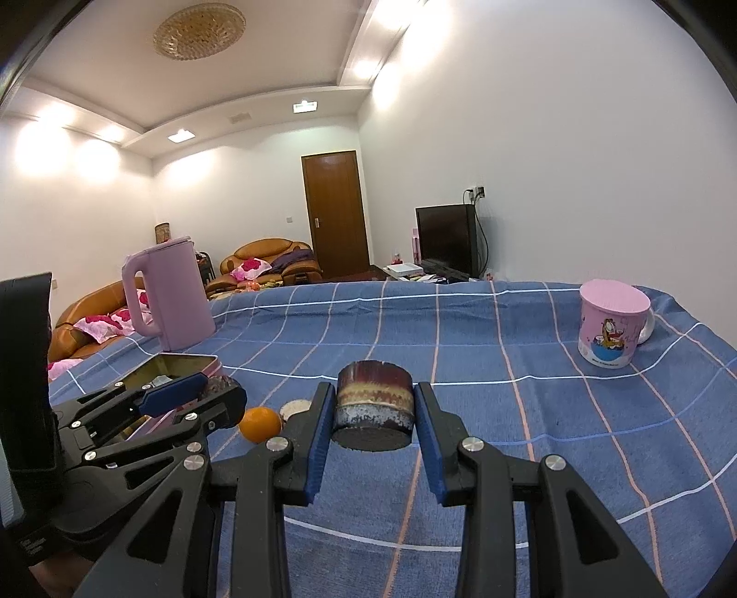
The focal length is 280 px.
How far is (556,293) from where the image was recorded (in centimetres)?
36.1

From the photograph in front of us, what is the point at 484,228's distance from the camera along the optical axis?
159.9cm

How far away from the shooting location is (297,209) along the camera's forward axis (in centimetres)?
408.7

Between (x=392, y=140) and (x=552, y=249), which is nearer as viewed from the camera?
(x=552, y=249)

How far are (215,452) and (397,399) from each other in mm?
214

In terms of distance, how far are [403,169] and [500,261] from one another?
5.414 ft

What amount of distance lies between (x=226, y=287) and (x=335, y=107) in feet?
10.16

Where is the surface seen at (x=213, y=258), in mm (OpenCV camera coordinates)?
(-2504, -922, 3912)

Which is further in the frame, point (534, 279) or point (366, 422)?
point (534, 279)

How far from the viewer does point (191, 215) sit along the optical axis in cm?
363.5

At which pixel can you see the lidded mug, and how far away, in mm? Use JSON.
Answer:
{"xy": [611, 322], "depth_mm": 233}

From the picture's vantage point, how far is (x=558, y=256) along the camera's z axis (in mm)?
1061

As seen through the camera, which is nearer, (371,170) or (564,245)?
(564,245)

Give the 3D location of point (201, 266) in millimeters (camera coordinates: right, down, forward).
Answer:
(-2459, -726, 3539)

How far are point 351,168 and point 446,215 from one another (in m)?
3.07

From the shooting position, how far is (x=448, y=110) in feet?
5.04

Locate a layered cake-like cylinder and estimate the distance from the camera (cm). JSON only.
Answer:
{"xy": [374, 405], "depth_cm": 10.2}

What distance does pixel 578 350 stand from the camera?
300 mm

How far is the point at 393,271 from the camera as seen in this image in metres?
2.26
